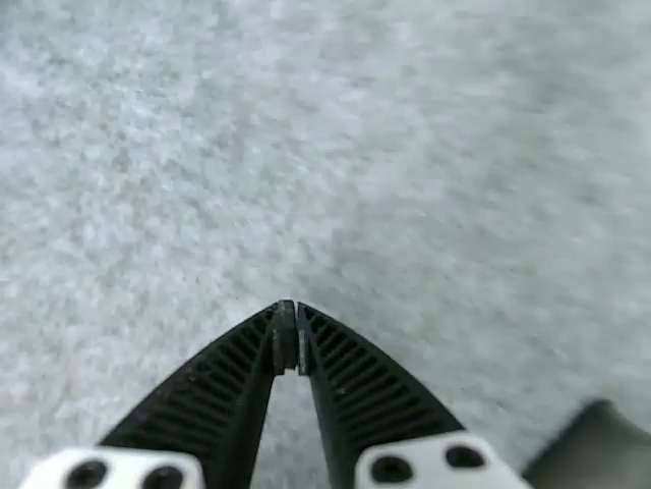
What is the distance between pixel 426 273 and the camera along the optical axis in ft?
0.470

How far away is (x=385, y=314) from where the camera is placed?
0.473 ft

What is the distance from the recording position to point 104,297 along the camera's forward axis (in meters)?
0.131

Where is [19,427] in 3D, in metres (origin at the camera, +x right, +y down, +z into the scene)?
(-0.086, 0.055, 0.136)

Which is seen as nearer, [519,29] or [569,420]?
[519,29]

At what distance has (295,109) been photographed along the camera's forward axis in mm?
127

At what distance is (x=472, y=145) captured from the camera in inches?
5.39

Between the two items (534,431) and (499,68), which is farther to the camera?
(534,431)

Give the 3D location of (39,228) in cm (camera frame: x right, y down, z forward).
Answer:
(-7.3, -0.3, 12.4)

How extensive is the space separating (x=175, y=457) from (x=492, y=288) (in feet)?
0.360

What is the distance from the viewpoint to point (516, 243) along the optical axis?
146mm

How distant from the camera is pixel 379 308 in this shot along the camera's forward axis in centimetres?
14.3

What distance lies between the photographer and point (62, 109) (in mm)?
119

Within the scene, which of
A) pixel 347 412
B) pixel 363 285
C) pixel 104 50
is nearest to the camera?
pixel 347 412

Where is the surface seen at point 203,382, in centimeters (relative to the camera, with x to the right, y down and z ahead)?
(-2.2, 2.9, 9.5)

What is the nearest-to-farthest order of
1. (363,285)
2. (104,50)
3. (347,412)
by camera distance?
1. (347,412)
2. (104,50)
3. (363,285)

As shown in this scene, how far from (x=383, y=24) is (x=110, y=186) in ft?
0.282

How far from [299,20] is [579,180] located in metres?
0.097

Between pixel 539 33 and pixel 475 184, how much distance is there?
0.151 feet

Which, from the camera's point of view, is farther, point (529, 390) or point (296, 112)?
point (529, 390)

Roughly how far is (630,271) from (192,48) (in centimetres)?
15.2

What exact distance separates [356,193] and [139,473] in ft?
0.294

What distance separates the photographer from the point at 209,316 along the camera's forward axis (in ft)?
0.447
